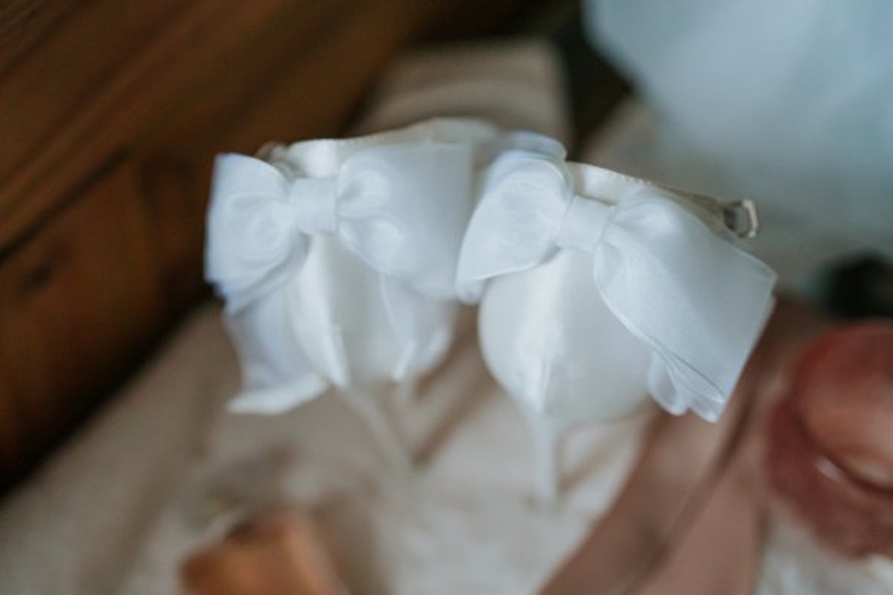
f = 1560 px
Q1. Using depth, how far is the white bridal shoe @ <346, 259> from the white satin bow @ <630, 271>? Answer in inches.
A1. approximately 4.0 inches

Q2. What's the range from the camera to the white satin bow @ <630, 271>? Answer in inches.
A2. approximately 18.1 inches

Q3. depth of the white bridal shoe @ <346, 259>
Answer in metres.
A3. approximately 0.513 metres

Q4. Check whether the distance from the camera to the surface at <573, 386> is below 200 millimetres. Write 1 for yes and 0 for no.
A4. 0

